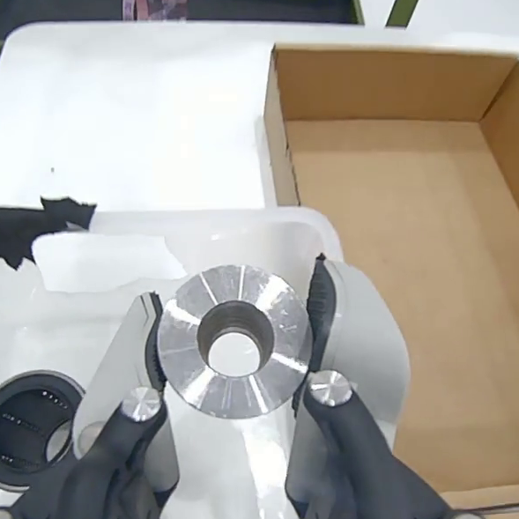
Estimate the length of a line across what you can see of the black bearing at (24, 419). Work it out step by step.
Actual size ≈ 5.0 cm
Edge pixels: (7, 489), (37, 372)
Size in pixels = √((37 - 7)² + (489 - 372)²) = 121 px
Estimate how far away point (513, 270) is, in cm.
31.2
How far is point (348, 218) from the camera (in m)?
0.325
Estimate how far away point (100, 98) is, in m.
0.374
